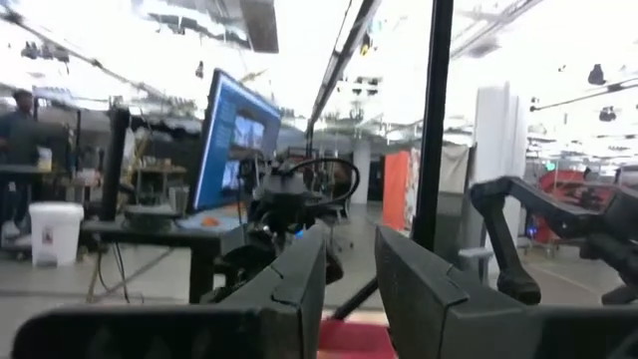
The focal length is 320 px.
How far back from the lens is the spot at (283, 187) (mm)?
449 millimetres

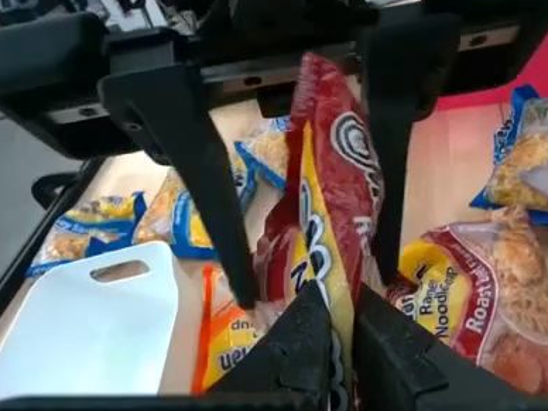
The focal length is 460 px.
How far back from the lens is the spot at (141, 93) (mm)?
140 millimetres

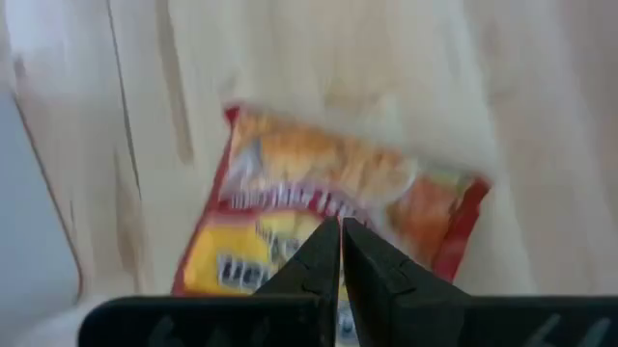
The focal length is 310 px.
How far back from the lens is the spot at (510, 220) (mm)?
165 millimetres

